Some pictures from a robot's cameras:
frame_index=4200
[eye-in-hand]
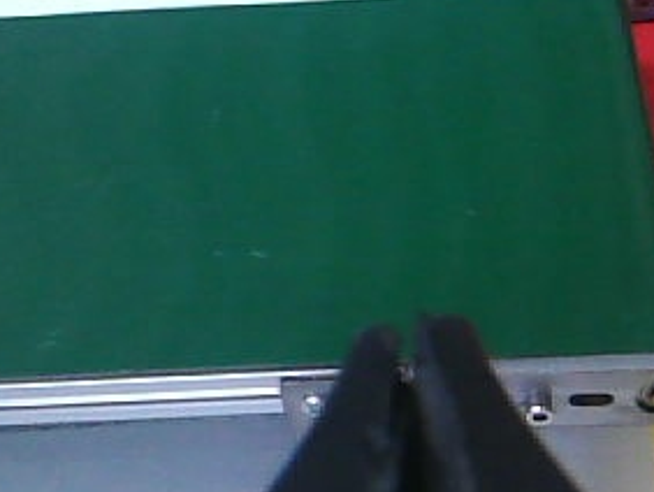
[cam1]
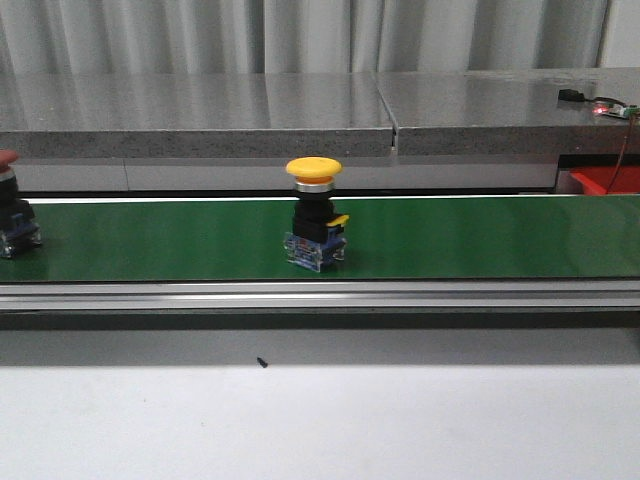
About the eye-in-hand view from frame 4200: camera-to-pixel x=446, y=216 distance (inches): 13.1
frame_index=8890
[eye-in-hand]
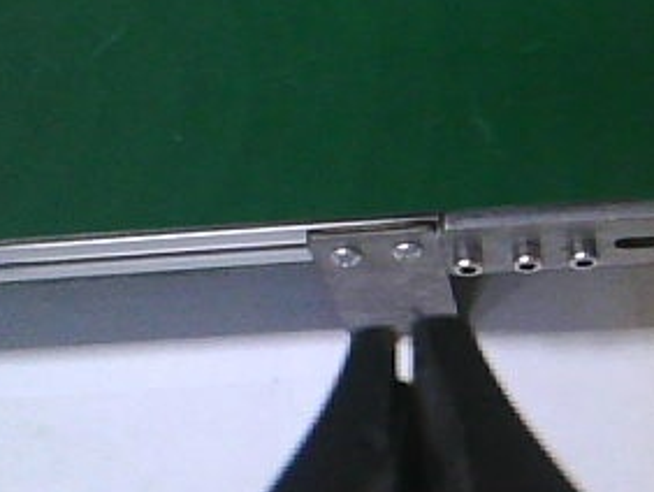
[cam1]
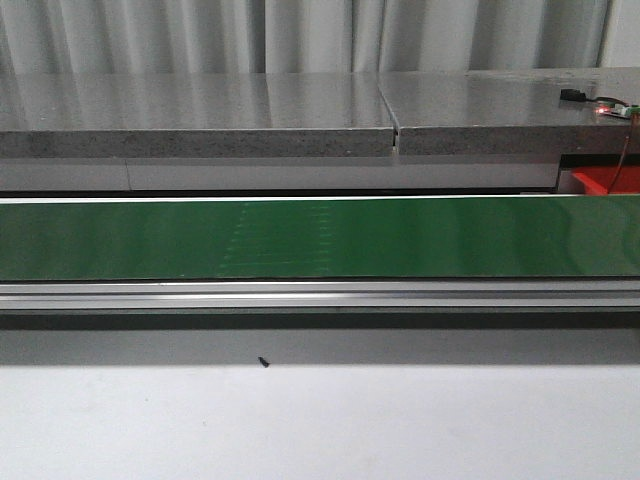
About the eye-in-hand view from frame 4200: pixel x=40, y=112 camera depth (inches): 15.0
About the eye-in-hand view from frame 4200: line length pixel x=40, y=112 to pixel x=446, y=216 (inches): 5.6
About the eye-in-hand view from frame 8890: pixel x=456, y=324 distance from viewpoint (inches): 4.5
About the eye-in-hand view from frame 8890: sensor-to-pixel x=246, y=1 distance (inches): 12.5
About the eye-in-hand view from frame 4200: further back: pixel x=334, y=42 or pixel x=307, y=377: pixel x=334, y=42
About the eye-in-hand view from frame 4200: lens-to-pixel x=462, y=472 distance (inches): 3.4
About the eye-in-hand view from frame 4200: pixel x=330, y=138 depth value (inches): 14.1
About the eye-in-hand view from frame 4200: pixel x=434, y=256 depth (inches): 12.8
